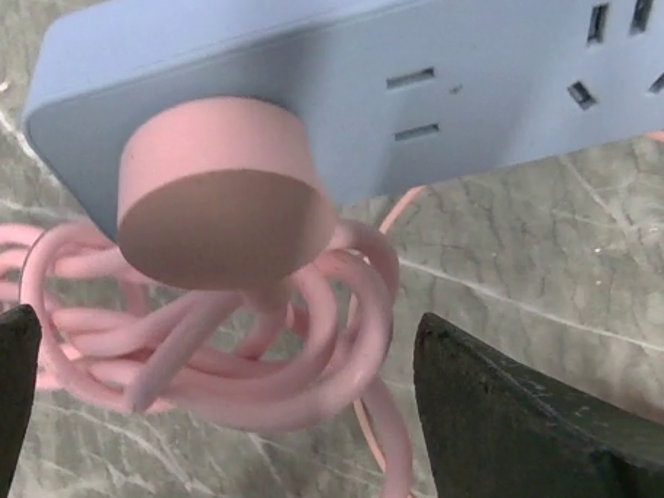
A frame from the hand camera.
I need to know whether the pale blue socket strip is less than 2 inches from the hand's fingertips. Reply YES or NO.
NO.

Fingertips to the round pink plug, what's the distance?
That's about 2.3 inches.

